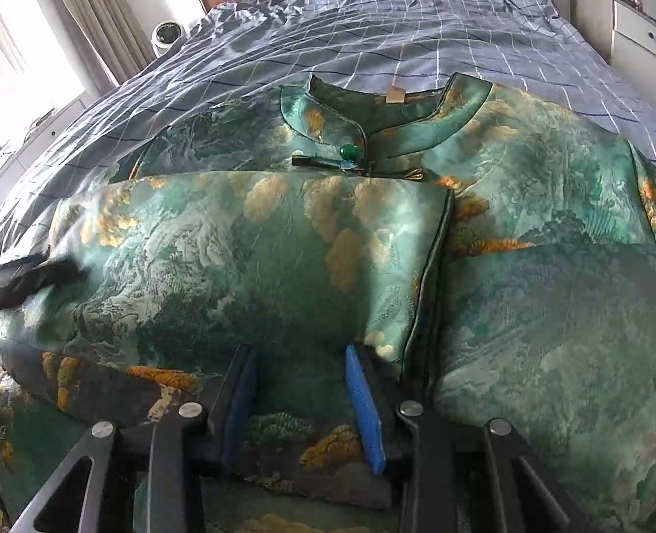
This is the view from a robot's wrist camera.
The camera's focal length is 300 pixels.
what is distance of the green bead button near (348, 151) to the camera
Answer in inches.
6.1 in from the camera.
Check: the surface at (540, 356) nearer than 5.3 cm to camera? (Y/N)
N.
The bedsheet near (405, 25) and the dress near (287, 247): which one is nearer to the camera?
The closer one is the dress.
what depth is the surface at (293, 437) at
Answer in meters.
0.091 m or so.
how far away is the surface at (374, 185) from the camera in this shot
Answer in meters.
I'd say 0.125 m.
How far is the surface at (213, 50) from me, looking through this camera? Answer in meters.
The depth is 0.635 m.
